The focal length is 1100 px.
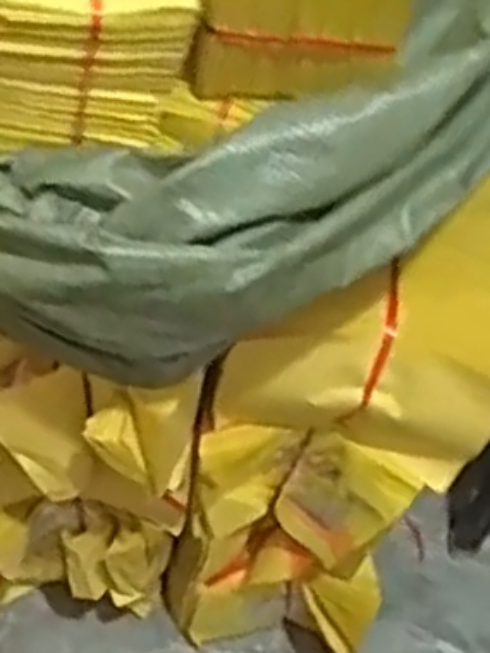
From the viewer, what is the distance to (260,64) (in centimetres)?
75.4

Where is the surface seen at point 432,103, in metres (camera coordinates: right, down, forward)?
(0.118, -0.141, 0.714)

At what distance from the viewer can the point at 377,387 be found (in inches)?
36.83

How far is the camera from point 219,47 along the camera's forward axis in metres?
0.748

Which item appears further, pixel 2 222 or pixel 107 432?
pixel 107 432

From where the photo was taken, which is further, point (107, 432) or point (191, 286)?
point (107, 432)

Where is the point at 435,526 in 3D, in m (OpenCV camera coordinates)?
(0.261, 0.276, 1.536)

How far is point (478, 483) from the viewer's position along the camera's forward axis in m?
1.506

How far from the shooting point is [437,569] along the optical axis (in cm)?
152.4

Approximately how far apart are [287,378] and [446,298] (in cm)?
14.8

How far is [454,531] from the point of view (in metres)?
1.523

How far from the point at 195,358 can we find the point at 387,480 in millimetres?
283

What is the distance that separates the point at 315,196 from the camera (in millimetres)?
710

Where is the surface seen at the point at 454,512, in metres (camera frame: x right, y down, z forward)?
(0.283, 0.254, 1.522)

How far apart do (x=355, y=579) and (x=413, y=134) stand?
720mm

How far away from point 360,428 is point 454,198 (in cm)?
28.5

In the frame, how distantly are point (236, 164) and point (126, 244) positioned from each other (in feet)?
0.287

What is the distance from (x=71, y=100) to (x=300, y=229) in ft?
0.549

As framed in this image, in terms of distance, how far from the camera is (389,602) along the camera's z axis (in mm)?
1527

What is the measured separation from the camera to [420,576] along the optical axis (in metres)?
1.556
